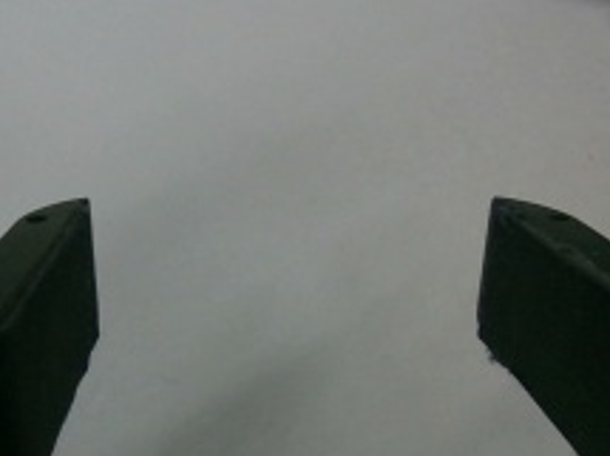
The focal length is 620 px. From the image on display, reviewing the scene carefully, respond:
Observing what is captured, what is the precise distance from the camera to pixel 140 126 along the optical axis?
0.609ft

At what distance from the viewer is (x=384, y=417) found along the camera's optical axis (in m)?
0.14

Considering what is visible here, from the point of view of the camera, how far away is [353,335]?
154 mm

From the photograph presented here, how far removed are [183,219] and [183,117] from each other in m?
0.04

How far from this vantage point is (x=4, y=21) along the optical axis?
0.684 ft

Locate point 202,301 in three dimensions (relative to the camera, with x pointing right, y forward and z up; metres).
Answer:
(-0.026, 0.155, -0.019)

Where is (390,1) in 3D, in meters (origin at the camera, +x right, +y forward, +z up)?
(0.031, 0.230, 0.085)

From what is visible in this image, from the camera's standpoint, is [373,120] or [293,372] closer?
[293,372]

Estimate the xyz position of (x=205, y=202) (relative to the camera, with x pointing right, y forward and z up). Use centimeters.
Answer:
(-2.8, 17.2, 0.7)

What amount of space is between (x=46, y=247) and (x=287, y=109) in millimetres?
125

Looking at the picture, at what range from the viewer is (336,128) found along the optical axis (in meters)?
0.19

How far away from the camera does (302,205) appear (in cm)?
17.4

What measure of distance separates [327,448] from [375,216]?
64 millimetres

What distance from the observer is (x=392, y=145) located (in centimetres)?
18.9

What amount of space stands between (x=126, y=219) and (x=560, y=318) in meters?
0.12

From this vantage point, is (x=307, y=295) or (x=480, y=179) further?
(x=480, y=179)

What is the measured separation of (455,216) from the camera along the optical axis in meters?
0.18

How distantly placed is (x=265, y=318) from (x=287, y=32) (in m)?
0.11

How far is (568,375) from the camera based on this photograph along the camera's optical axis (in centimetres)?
8.4

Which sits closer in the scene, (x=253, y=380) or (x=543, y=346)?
(x=543, y=346)

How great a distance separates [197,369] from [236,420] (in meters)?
0.01

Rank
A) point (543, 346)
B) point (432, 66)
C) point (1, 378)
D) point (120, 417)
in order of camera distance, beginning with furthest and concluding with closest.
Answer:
1. point (432, 66)
2. point (120, 417)
3. point (543, 346)
4. point (1, 378)

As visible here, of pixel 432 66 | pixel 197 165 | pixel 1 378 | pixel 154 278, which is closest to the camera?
pixel 1 378
